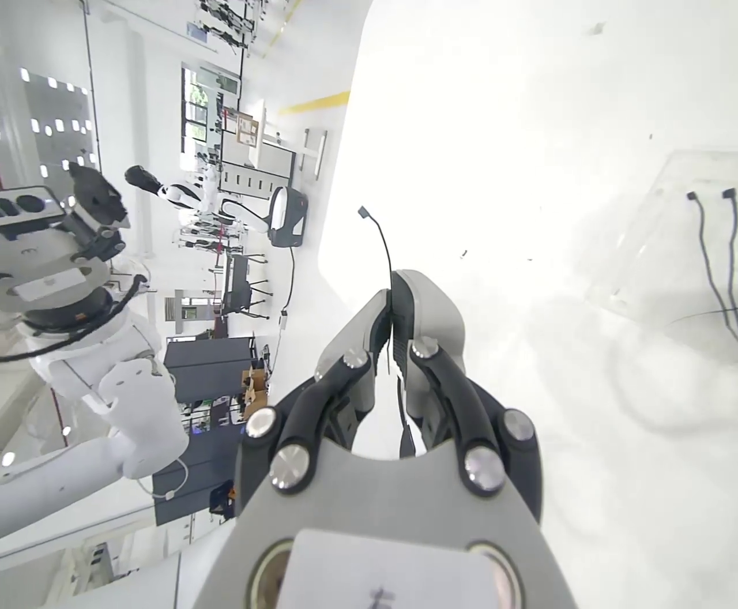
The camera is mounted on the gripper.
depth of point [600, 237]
194 mm
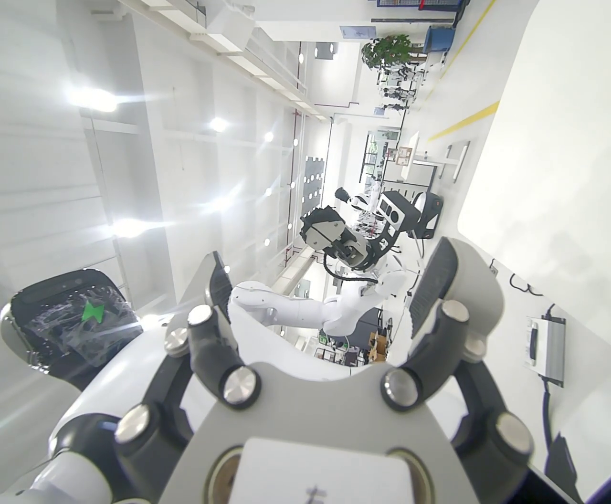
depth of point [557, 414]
904 mm
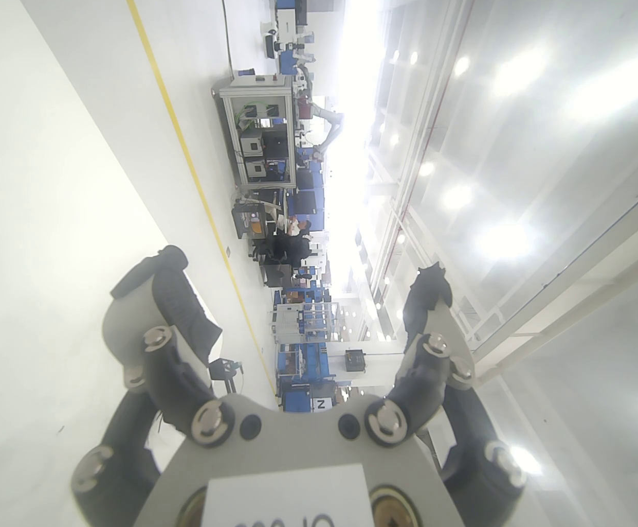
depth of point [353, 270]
7158 mm
